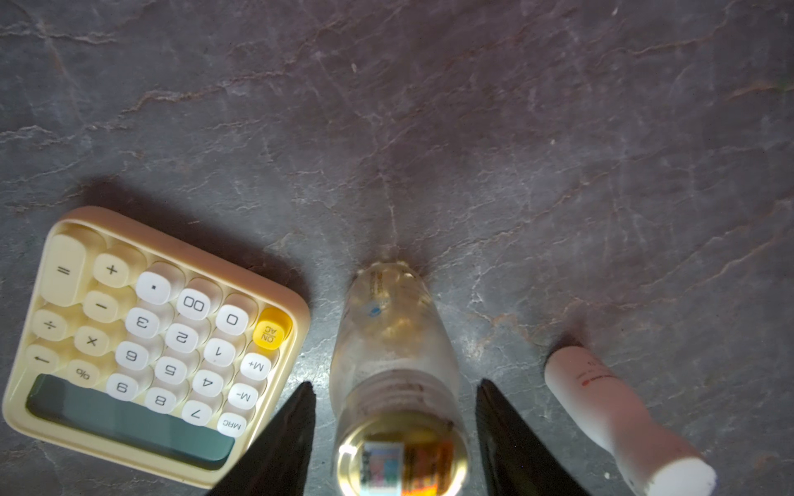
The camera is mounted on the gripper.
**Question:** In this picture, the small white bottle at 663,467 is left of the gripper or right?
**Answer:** right

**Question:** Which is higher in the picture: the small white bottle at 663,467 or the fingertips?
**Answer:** the fingertips

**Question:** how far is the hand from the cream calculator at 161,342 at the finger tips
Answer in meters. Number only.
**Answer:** 0.124

